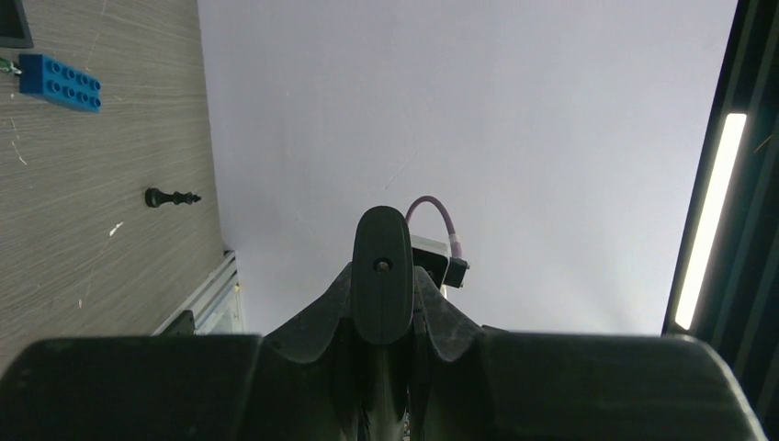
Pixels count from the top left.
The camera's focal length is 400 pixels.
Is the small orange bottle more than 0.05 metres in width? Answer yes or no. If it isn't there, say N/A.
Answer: N/A
